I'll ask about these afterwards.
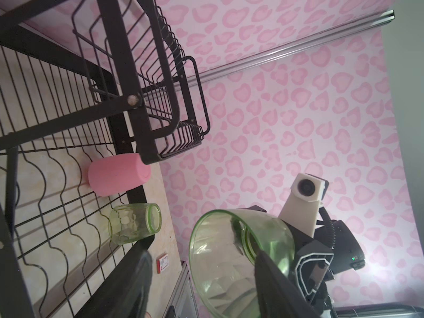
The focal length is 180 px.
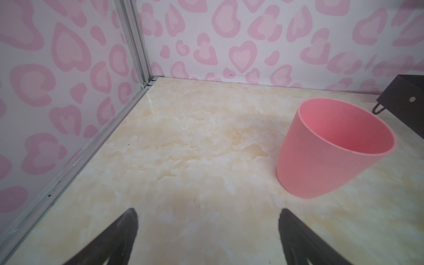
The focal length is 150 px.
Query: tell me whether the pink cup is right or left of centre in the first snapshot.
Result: left
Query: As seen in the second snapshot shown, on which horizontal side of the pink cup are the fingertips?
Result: left
